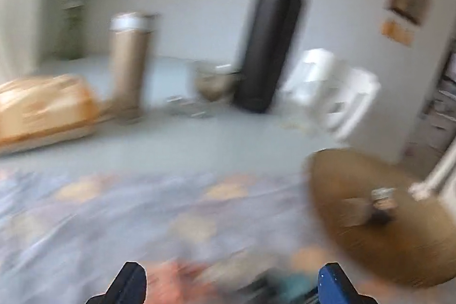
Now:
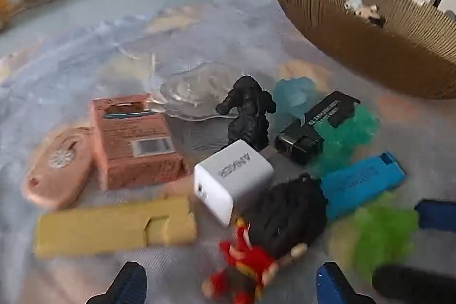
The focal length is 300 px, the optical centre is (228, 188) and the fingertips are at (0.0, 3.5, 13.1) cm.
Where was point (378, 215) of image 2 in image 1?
out of view
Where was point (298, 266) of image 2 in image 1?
out of view
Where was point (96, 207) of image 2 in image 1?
out of view
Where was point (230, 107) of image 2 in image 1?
[250, 289]
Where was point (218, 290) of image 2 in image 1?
out of view
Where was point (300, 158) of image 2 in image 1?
out of view
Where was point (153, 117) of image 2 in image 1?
[203, 286]
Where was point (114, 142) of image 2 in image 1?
[176, 299]
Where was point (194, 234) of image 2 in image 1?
out of view
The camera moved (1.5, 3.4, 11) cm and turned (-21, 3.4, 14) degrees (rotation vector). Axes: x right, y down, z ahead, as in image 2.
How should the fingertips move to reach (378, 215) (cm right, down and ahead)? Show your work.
In image 1: out of view, so can't triangulate
Depth ≈ 14.0 cm
Right of the camera ≈ 7.7 cm
Down from the camera ≈ 1.4 cm
From the fingertips = (right, down, depth) − fingertips = (7.7, 1.4, 14.0) − (0.0, 3.5, 13.1) = (7.7, -2.1, 0.9) cm
Is that point where the fingertips would close? no
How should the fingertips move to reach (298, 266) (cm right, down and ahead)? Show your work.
In image 1: out of view, so can't triangulate
Depth ≈ 13.8 cm
Right of the camera ≈ 3.4 cm
Down from the camera ≈ 3.8 cm
From the fingertips = (right, down, depth) − fingertips = (3.4, 3.8, 13.8) − (0.0, 3.5, 13.1) = (3.4, 0.3, 0.7) cm
Is that point where the fingertips would close? maybe
